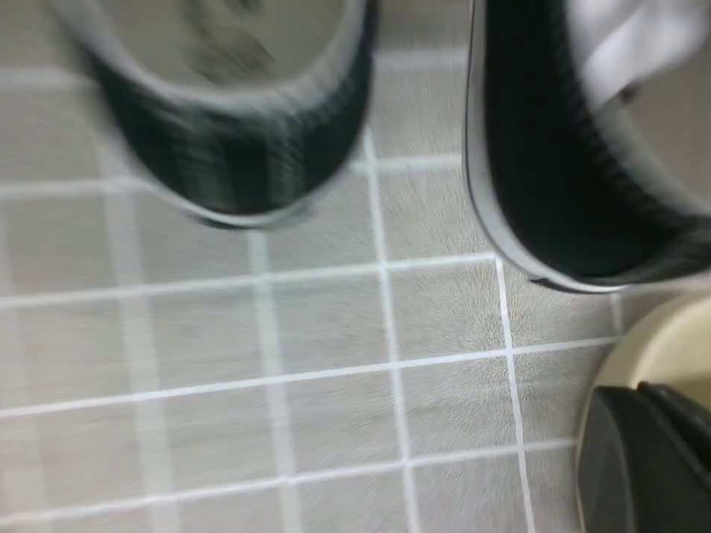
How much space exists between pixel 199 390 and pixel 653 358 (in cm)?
17.2

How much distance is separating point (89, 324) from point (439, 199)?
14.1cm

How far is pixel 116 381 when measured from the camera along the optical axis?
0.823 ft

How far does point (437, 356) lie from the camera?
0.873 ft

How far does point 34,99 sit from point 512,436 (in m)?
0.222

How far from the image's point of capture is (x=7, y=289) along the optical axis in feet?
0.806

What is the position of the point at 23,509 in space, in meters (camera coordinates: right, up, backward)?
(-0.121, -0.089, -0.247)

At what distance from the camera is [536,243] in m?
0.162

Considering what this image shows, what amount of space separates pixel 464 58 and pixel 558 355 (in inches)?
4.97

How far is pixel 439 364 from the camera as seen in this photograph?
266 mm

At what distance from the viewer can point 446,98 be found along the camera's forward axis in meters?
0.266

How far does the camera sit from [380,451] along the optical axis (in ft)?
0.863

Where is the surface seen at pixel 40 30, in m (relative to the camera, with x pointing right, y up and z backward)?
(-0.113, 0.084, -0.244)

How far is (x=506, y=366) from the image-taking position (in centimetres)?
27.0

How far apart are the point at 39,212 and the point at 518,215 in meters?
0.176

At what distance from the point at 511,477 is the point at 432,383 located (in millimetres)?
51

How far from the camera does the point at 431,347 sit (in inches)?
10.46

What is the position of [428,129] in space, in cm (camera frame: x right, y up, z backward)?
(2.9, 5.4, -26.5)
